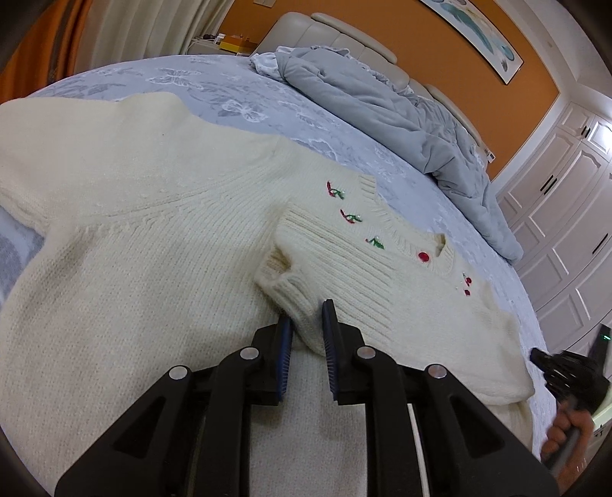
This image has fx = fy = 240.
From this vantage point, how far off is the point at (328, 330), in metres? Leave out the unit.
0.093
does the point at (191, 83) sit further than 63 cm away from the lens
no
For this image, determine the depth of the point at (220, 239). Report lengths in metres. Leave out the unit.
0.119
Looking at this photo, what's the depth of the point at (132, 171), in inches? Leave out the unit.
4.5
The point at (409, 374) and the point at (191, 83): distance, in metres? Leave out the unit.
0.410
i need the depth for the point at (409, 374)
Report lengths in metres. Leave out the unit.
0.069
